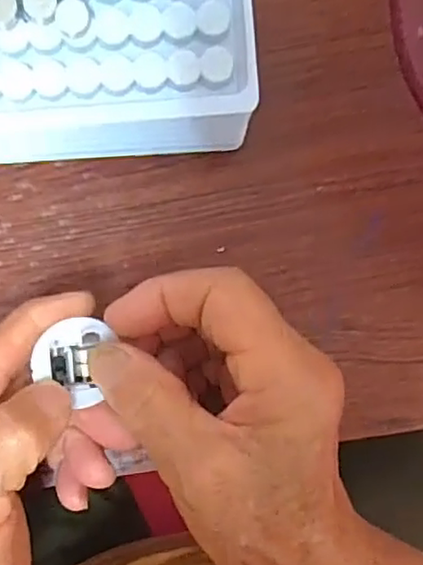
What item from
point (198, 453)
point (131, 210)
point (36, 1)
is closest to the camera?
point (198, 453)

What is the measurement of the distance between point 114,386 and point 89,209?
87mm

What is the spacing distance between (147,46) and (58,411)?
130mm

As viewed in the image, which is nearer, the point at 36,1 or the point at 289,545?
the point at 289,545

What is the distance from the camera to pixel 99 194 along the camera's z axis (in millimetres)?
273

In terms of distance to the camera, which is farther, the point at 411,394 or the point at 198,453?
the point at 411,394

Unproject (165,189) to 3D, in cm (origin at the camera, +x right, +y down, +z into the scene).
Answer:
(-2.0, -3.7, 27.6)

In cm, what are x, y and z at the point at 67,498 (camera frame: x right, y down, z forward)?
(-5.5, 8.2, 23.5)

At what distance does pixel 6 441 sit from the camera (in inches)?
7.39

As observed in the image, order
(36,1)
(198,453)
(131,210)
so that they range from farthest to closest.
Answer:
1. (131,210)
2. (36,1)
3. (198,453)

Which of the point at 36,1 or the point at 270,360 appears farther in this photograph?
the point at 36,1

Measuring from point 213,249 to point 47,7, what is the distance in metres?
0.105

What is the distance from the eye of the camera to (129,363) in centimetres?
21.3

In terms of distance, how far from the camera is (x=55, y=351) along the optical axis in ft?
0.731

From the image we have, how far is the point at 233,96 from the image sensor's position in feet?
0.795

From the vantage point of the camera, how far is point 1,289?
0.264 m

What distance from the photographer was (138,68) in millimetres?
240

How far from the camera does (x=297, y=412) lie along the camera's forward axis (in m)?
0.188

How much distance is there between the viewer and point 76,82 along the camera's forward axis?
0.237 meters

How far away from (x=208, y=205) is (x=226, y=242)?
0.017 metres

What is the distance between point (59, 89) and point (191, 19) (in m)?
0.051

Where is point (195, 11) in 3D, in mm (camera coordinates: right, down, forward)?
(-7, -91, 243)

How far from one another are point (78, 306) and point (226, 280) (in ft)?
0.180
